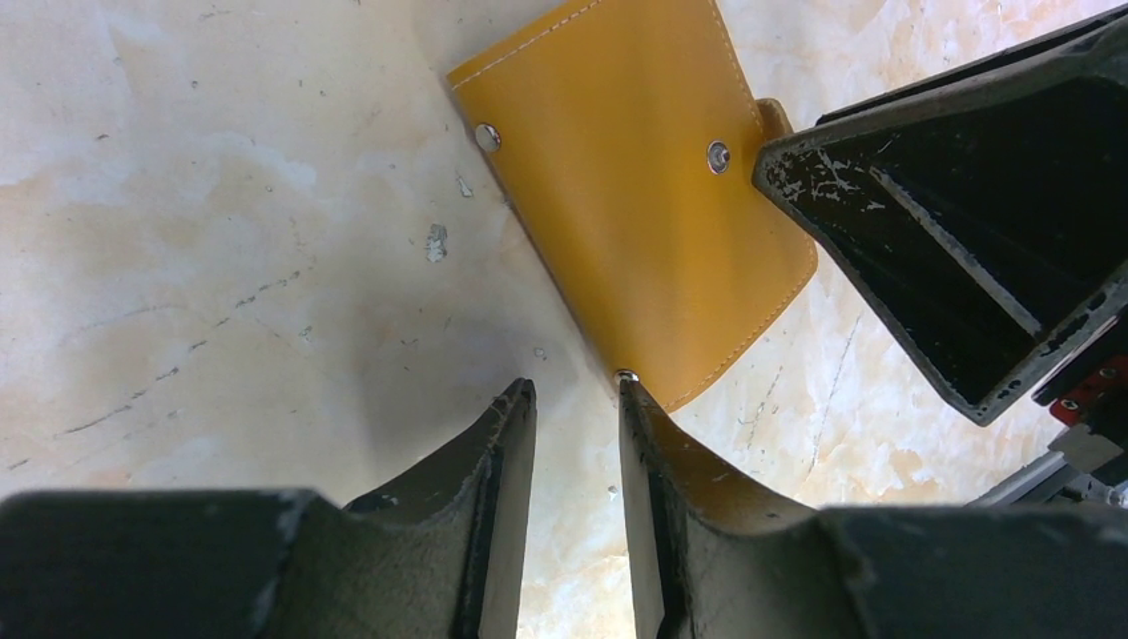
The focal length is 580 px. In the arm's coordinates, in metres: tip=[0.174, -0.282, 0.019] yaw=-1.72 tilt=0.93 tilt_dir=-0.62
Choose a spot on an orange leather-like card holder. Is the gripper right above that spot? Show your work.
Orange leather-like card holder: pixel (608, 93)
Spot straight below the gripper: (552, 387)
Gap right in the picture ≈ 0.006 m
Gap up in the picture ≈ 0.076 m
Picture right, in the arm's axes = (cos(yaw), sin(yaw)) = (cos(-1.72), sin(-1.72)) = (-0.149, -0.989)
Picture up, in the arm's axes = (-sin(yaw), cos(yaw)) = (0.989, -0.149)
Move = gap right × picture right + gap up × picture up = 0.006 × (-0.149, -0.989) + 0.076 × (0.989, -0.149) = (0.074, -0.017) m
Goal = tip + move = (0.174, -0.282) + (0.074, -0.017) = (0.248, -0.299) m
Length of the move = √(0.074² + (-0.017)²) = 0.076 m
Lined up (within 0.02 m)? 0.076 ≥ 0.02, so no
